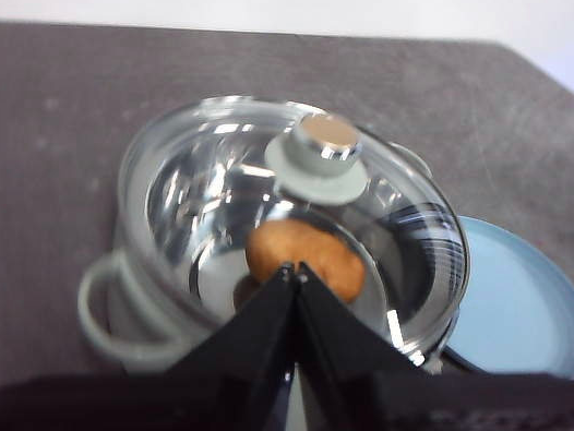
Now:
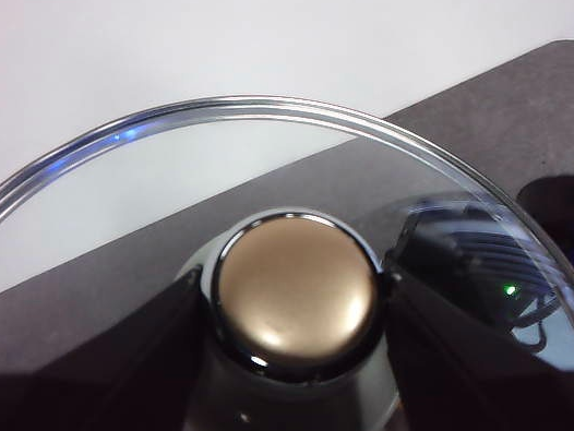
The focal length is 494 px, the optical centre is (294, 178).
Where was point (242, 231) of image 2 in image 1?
moved
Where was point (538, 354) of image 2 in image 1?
moved
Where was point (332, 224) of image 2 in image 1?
moved
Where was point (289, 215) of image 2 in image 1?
moved
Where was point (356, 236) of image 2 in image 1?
moved
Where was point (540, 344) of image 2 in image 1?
moved
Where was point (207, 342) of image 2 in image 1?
on the gripper
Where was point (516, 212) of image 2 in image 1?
moved
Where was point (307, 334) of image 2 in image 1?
moved
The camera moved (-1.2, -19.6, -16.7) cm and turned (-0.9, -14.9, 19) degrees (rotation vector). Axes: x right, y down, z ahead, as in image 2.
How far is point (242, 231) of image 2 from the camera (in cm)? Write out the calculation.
In image 1: it moved, so can't triangulate
Estimated depth ~ 11.6 cm
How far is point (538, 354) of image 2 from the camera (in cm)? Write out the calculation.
In image 1: it moved, so can't triangulate
Estimated depth ~ 17.4 cm
